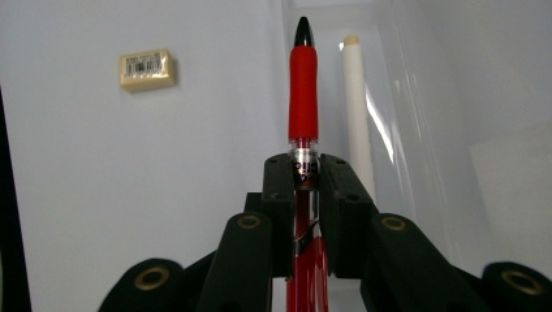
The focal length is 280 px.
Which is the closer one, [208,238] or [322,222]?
[322,222]

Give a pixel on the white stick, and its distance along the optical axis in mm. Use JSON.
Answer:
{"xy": [357, 103], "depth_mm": 179}

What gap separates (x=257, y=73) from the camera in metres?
0.195

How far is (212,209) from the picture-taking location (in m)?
0.171

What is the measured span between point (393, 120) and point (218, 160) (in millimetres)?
116

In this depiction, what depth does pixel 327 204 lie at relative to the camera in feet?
0.268

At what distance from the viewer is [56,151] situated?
0.184 metres

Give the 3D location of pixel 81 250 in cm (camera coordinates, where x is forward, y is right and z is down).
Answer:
(16.7, -11.5, 5.6)

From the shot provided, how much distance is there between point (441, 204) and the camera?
0.168 m

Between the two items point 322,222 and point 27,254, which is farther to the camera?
point 27,254

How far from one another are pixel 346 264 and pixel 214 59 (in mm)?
170

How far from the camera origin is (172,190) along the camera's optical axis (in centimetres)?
17.5

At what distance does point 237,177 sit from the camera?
0.176 m

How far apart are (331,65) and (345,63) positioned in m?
0.012

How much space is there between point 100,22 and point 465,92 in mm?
264

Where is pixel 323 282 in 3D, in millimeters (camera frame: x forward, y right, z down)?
(86, 15, 39)

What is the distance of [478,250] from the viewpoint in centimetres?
16.1

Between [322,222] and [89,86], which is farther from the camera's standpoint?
[89,86]
